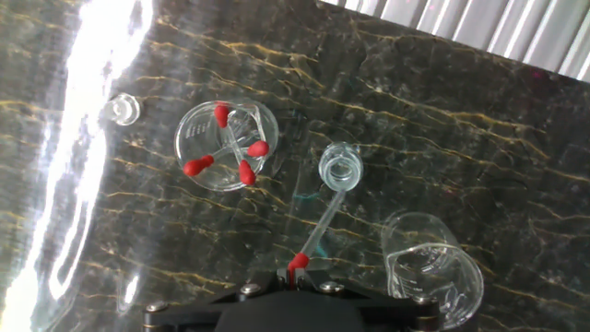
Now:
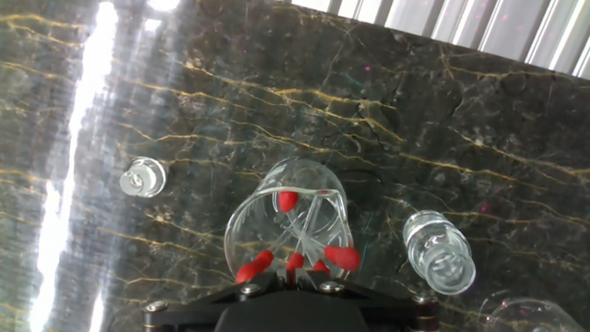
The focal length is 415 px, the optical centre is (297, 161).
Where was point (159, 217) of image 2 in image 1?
[133, 142]
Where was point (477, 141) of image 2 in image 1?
[378, 89]
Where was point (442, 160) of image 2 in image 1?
[352, 102]
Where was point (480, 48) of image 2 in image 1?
[380, 16]
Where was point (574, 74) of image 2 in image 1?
[453, 38]
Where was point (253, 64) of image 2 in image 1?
[209, 21]
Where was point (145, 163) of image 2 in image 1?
[124, 98]
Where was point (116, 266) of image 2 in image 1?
[99, 182]
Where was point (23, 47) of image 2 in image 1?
[31, 2]
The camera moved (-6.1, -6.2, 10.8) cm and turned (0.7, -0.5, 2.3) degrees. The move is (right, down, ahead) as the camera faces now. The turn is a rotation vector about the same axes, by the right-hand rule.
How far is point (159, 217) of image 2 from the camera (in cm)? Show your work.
In image 1: (133, 142)
Lens distortion: small
Corrected for the turn = (133, 142) rotated by (-0.7, 0.5, -2.3) degrees = (137, 154)
Shift in y = 154 - 217 = -63 px
Pixels from centre = 154 - 161 = -7 px
Depth = (focal length × move down - pixels from centre × move ahead) / shift = (415 × (-6.2) - (-7) × 10.8) / (-63) = (-2573 - (-75.6)) / (-63) = -2497.4 / (-63) = 39.6 cm
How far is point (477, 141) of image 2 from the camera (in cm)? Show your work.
In image 1: (378, 89)
Lens distortion: small
Corrected for the turn = (378, 89) rotated by (-0.7, 0.5, -2.3) degrees = (379, 91)
Shift in x = 379 - 477 = -98 px
Pixels from centre = 379 - 297 = 82 px
Depth = (focal length × move right - pixels from centre × move ahead) / shift = (415 × (-6.1) - 82 × 10.8) / (-98) = (-2531.5 - 885.6) / (-98) = -3417.1 / (-98) = 34.9 cm
